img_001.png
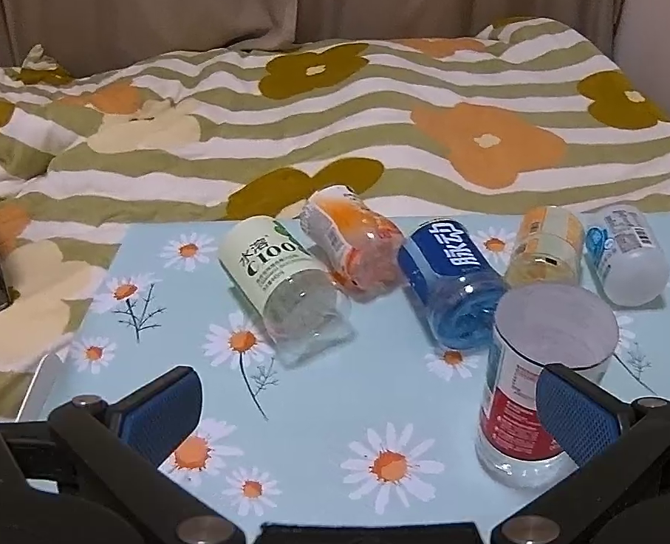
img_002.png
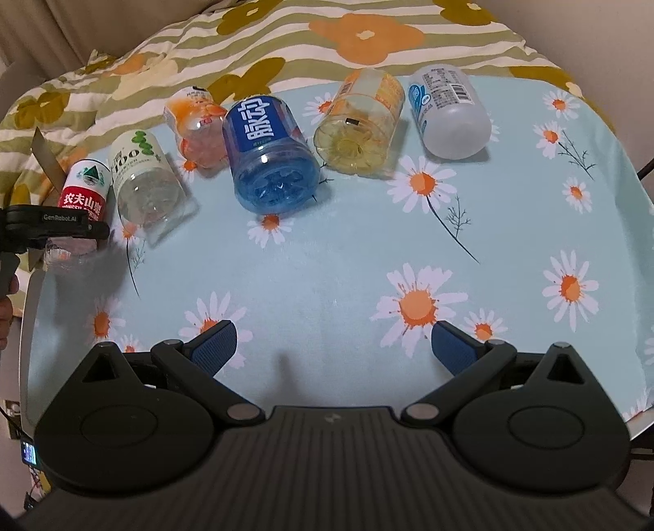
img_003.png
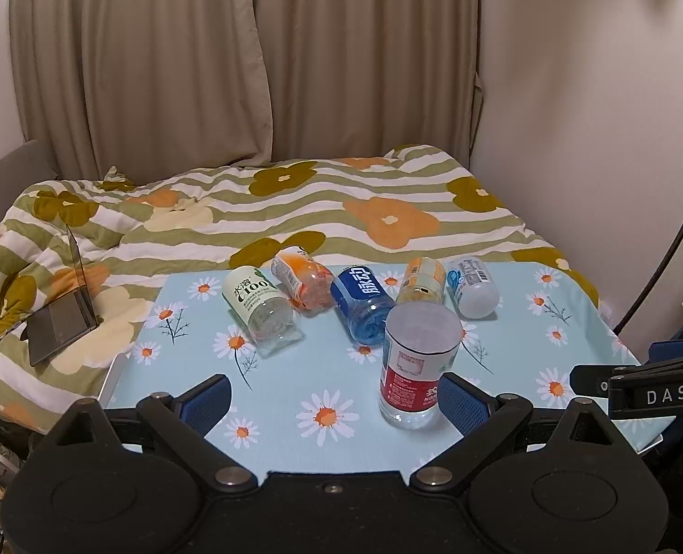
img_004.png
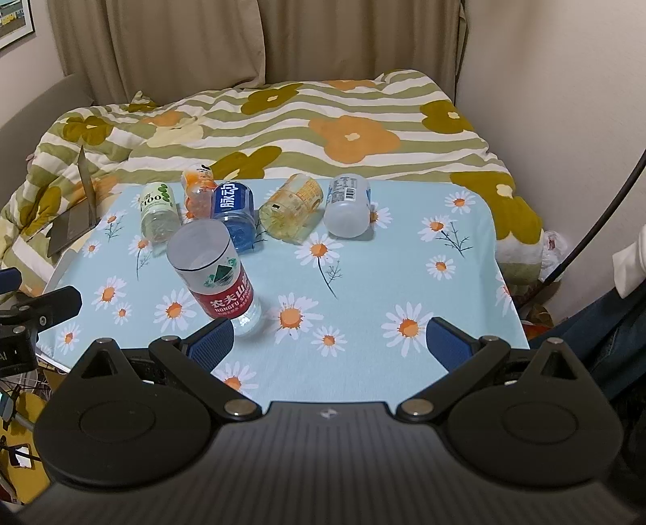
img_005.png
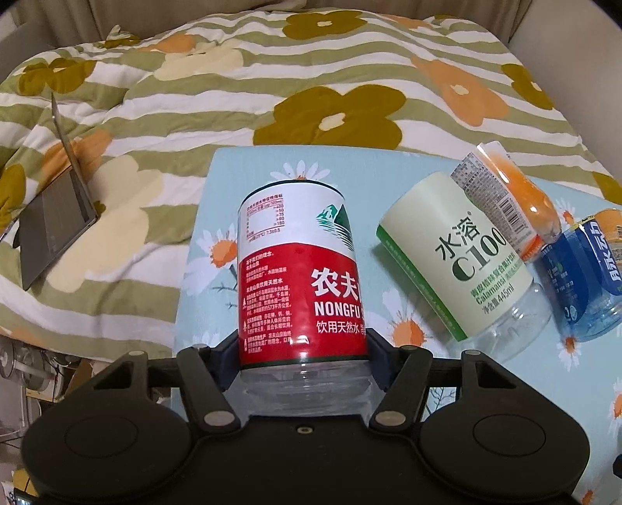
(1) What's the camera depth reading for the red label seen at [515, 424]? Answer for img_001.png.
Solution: Close to 27.2 centimeters.
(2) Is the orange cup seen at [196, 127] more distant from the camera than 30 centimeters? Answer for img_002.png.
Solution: No
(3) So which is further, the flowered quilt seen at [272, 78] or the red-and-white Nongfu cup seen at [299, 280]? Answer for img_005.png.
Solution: That would be the flowered quilt.
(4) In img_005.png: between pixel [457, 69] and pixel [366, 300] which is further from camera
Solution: Pixel [457, 69].
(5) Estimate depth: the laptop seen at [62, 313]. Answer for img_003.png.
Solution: 68.1 centimeters or so.
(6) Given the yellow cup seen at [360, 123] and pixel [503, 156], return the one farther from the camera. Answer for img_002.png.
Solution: Pixel [503, 156] sits farther back.
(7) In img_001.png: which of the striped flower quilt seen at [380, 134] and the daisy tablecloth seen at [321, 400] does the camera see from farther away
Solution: The striped flower quilt, it's more distant.
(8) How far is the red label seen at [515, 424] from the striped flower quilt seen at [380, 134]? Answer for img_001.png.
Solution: They're about 72.2 centimeters apart.
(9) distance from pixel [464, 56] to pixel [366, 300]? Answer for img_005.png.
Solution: It comes to 96.8 centimeters.
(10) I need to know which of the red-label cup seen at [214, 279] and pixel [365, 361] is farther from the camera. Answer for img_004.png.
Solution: It would be pixel [365, 361].
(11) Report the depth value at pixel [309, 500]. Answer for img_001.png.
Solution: It's 31.9 centimeters away.
